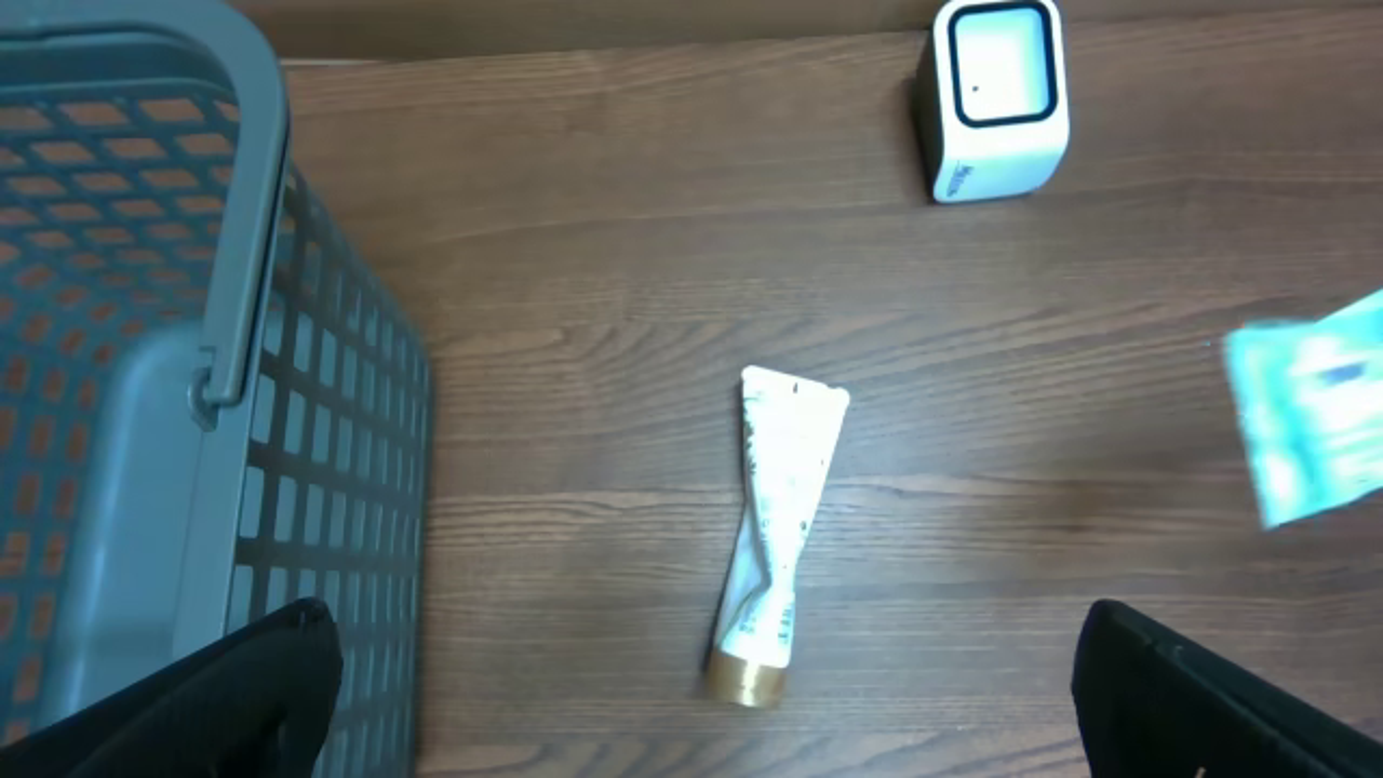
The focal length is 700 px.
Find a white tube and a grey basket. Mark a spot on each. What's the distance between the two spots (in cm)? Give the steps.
White tube: at (794, 407), depth ≈ 47.1 cm
Grey basket: at (219, 381), depth ≈ 22.7 cm
Difference across the image ≈ 22.2 cm
Depth difference = 47.1 - 22.7 = 24.4 cm
Total distance = √(difference across the image² + depth difference²) = √(22.2² + 24.4²) = 33.0 cm
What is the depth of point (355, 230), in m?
0.557
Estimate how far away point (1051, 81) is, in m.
0.483
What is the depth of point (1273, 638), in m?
0.449
